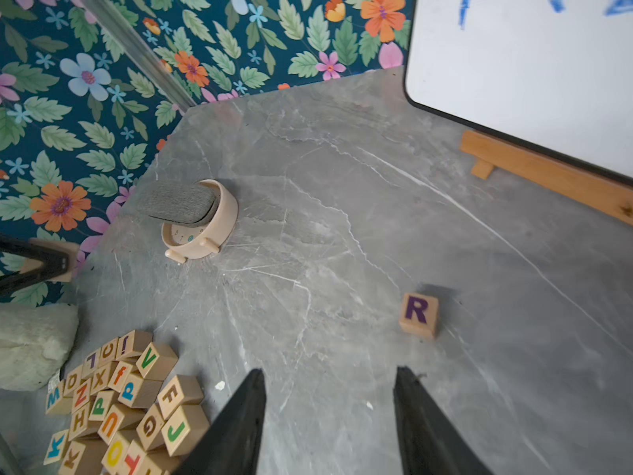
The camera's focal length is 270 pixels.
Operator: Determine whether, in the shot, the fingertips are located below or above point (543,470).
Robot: above
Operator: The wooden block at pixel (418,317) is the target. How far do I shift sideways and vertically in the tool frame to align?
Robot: right by 0.083 m, then down by 0.078 m
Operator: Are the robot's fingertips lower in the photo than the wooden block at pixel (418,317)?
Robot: yes
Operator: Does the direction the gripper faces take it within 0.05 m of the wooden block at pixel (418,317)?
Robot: no
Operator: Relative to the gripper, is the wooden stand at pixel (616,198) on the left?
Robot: no
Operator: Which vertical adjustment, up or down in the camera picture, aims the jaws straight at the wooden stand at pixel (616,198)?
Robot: up
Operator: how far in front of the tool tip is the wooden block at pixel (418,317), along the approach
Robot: approximately 0.114 m
